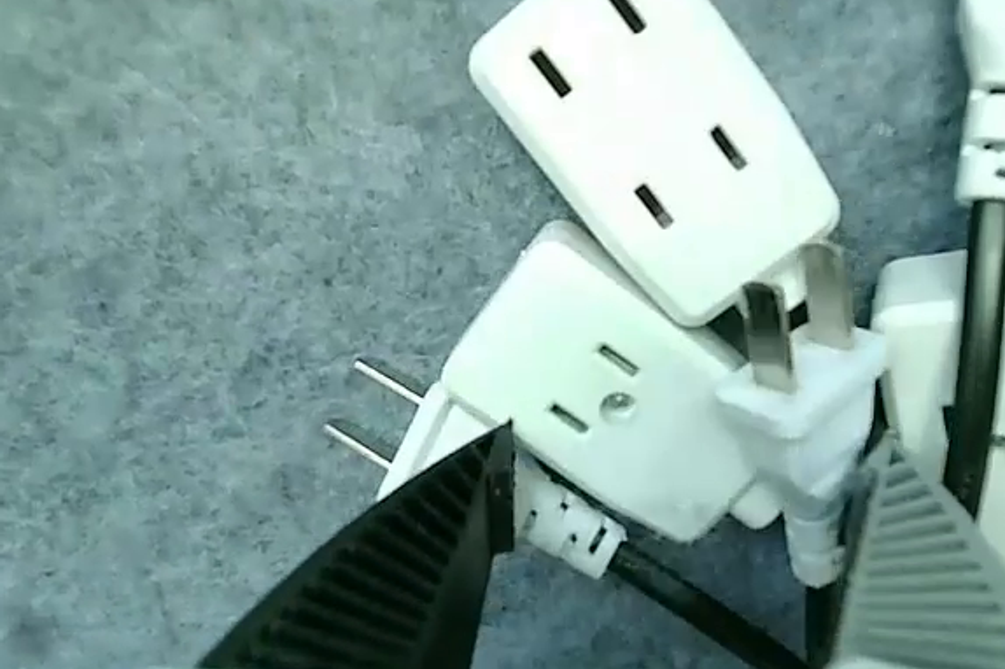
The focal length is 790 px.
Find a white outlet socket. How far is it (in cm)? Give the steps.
Location: (604, 386)
Edges: (492, 296), (774, 503)
Apparent size = sqrt((774 - 492)^2 + (503 - 296)^2) = 350 px
Actual size ≈ 5.4 cm
Distance = focal length * actual size / apparent size = 790 * 5.4 / 350 = 12.2 cm
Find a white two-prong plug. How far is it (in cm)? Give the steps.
Location: (799, 403)
Edges: (717, 393), (870, 426)
Apparent size = sqrt((870 - 717)^2 + (426 - 393)^2) = 157 px
Actual size ≈ 2.2 cm
Distance = focal length * actual size / apparent size = 790 * 2.2 / 157 = 11.1 cm
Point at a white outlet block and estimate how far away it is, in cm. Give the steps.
Location: (617, 74)
Edges: (578, 211), (756, 70)
Apparent size = sqrt((756 - 578)^2 + (211 - 70)^2) = 227 px
Actual size ≈ 3.0 cm
Distance = focal length * actual size / apparent size = 790 * 3.0 / 227 = 10.4 cm
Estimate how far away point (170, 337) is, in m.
0.14
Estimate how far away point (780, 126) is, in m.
0.11
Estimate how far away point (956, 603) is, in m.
0.09
